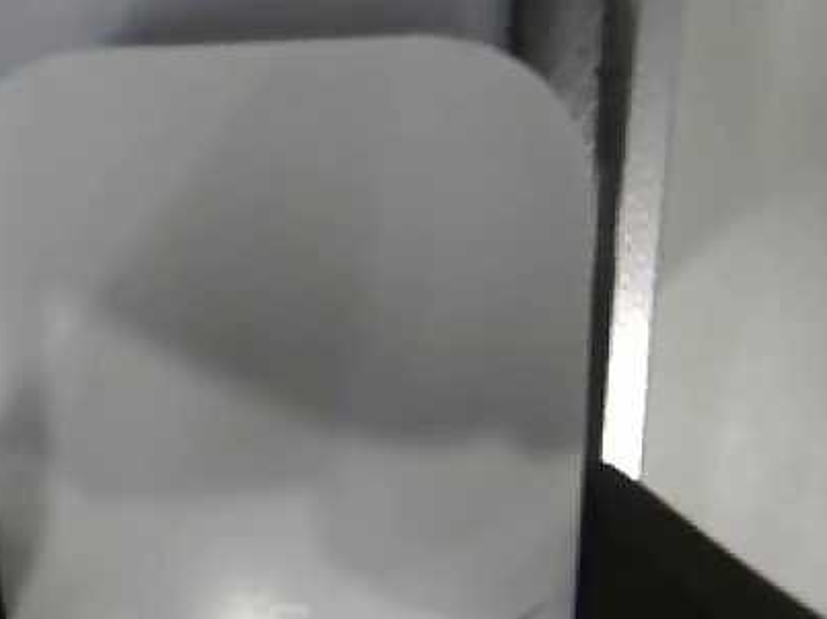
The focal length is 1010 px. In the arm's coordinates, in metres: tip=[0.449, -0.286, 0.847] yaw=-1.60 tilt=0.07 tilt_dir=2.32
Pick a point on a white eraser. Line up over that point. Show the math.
White eraser: pixel (276, 459)
Spot straight below the gripper: (280, 529)
Offset right in the image ≈ 0.000 m
Offset up in the image ≈ 0.018 m
Image right, in the arm's axes = (cos(yaw), sin(yaw)) = (cos(-1.60), sin(-1.60)) = (-0.029, -1.000)
Image up, in the arm's axes = (-sin(yaw), cos(yaw)) = (1.000, -0.029)
Move = offset right × image right + offset up × image up = 0.000 × (-0.029, -1.000) + 0.018 × (1.000, -0.029) = (0.018, -0.001) m
Goal = tip + move = (0.449, -0.286) + (0.018, -0.001) = (0.467, -0.287) m
Distance to move = √(0.018² + (-0.001)²) = 0.018 m
Lined up already (within 0.02 m)? 0.018 < 0.02, so yes
